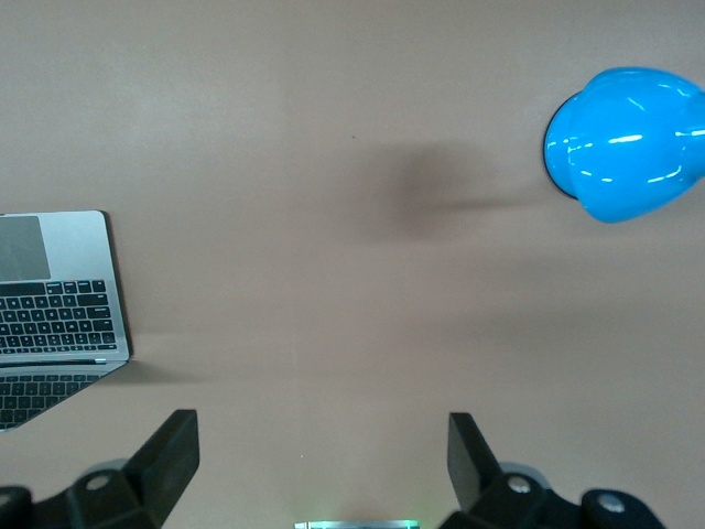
the point at [582, 452] distance to camera: 25 inches
the point at [197, 239] range from camera: 22 inches
the point at [101, 76] or the point at [630, 363] farther away: the point at [630, 363]
depth to the point at [339, 435]: 25 inches
the laptop located at [56, 308] camera depth: 23 inches
the point at [387, 251] depth value: 22 inches
